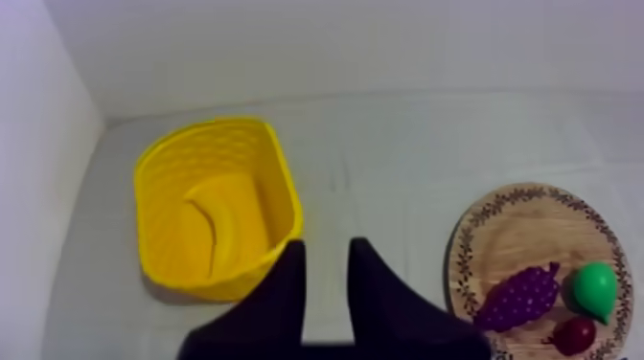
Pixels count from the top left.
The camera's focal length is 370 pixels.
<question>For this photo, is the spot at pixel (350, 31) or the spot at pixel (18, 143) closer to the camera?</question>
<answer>the spot at pixel (18, 143)</answer>
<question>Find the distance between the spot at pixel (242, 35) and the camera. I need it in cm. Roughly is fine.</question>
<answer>57 centimetres</answer>
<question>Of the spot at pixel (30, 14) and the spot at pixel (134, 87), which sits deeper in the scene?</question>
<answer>the spot at pixel (134, 87)</answer>
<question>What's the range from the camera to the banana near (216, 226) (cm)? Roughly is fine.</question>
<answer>51 centimetres</answer>
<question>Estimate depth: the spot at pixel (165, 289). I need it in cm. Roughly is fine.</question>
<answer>46 centimetres</answer>
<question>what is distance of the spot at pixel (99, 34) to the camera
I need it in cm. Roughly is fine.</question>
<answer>52 centimetres</answer>
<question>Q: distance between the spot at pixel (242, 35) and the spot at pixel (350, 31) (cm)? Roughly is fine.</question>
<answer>18 centimetres</answer>
